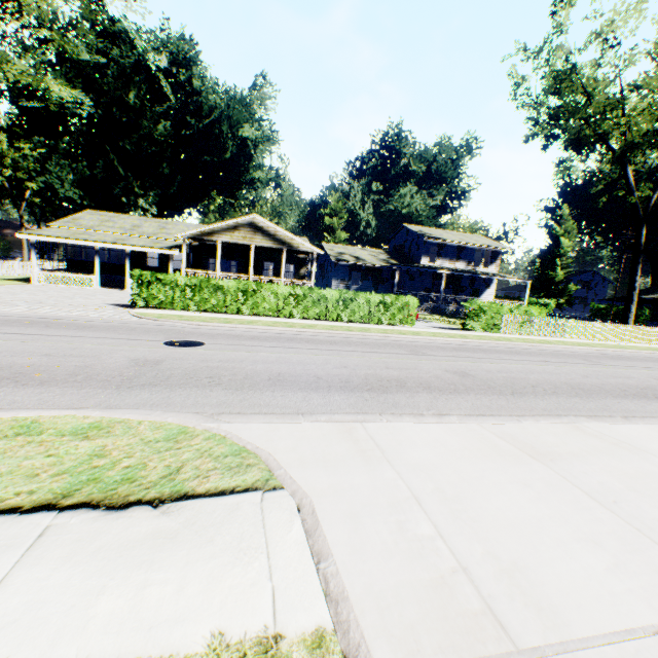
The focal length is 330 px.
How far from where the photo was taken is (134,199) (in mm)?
49438

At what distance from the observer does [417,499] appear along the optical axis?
341 centimetres

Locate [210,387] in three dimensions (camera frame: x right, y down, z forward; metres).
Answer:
(-2.24, 1.09, 6.20)

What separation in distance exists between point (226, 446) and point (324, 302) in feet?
46.0

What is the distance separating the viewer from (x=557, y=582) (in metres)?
2.61

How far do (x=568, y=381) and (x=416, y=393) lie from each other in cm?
558

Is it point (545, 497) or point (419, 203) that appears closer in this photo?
point (545, 497)

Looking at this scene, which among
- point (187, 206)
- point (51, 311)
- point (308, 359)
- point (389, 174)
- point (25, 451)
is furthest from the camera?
point (187, 206)

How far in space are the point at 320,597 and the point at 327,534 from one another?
24.6 inches

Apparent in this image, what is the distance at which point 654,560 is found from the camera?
9.61 feet

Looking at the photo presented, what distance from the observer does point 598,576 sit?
271 centimetres

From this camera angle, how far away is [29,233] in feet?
73.8

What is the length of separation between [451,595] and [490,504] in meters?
1.33

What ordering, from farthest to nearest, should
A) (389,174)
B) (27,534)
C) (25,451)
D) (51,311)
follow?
(389,174), (51,311), (25,451), (27,534)

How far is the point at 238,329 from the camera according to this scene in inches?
514

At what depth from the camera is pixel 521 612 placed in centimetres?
233

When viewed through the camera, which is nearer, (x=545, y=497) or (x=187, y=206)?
(x=545, y=497)

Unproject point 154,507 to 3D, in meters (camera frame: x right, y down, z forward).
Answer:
(-1.52, 1.56, 2.87)

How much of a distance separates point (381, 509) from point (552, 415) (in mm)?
5041

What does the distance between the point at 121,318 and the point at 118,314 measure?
3.21 feet

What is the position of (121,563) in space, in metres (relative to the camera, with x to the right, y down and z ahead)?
(-1.45, 1.64, 2.30)

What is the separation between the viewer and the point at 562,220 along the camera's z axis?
56.8 meters

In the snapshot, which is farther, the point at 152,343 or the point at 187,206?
the point at 187,206
